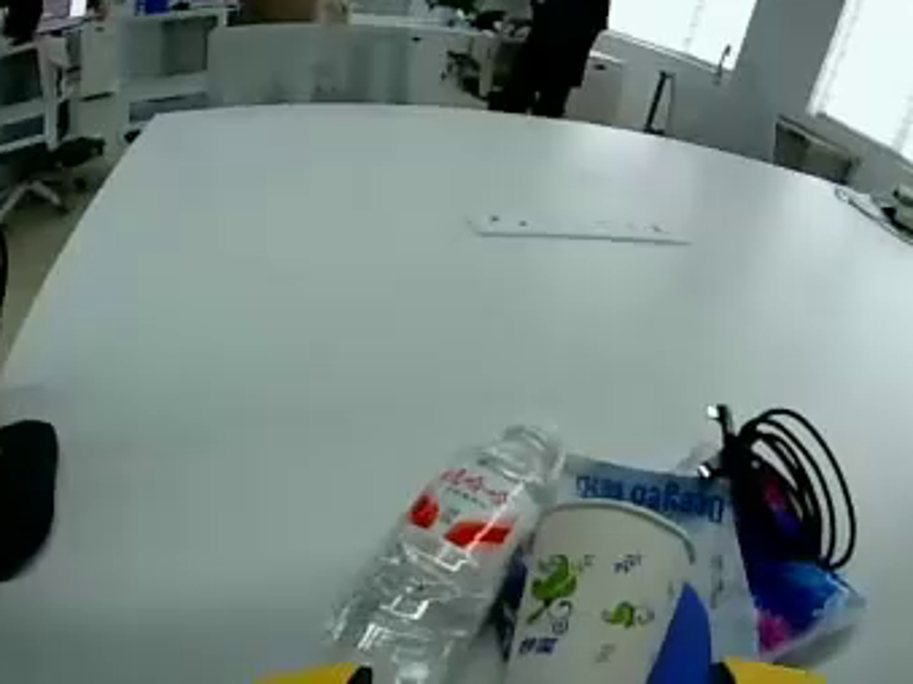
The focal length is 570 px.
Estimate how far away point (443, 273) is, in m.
0.49
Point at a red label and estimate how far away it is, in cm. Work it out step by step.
Position in the image: (475, 531)
Opposite edges: (429, 487), (516, 530)
Span in the image = sqrt((516 - 429)^2 + (530 - 487)^2) = 97 px
Real span: about 4.2 cm
Distance = focal length * real span / span in the image = 570 * 4.2 / 97 = 24.7 cm
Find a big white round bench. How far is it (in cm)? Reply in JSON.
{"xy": [472, 292], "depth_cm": 47.3}
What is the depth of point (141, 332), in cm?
34.1
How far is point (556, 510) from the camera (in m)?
0.24
